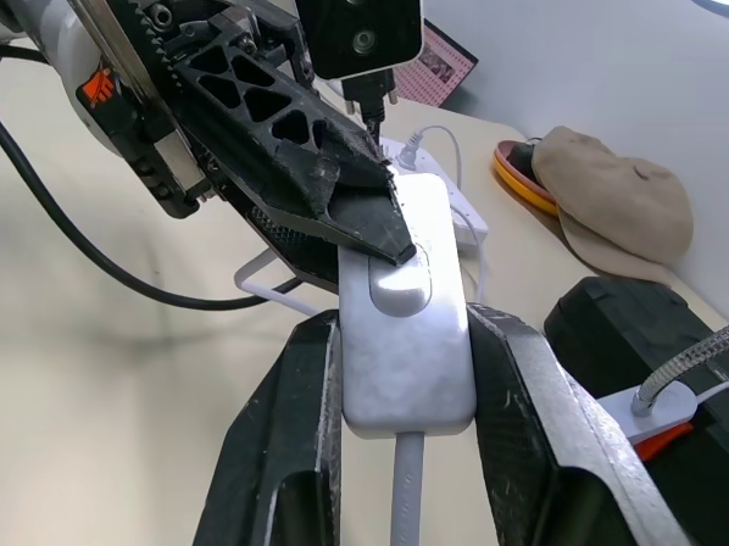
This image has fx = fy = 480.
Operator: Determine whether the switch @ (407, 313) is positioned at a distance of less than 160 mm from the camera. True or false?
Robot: true
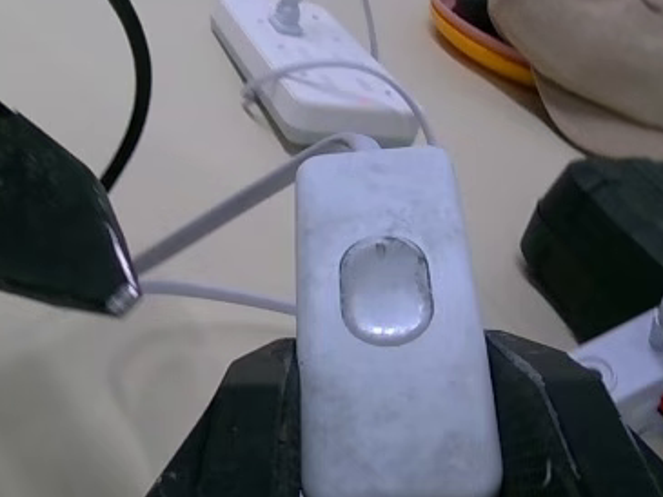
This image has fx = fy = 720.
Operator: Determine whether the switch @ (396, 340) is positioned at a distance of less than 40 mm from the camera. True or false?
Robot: false
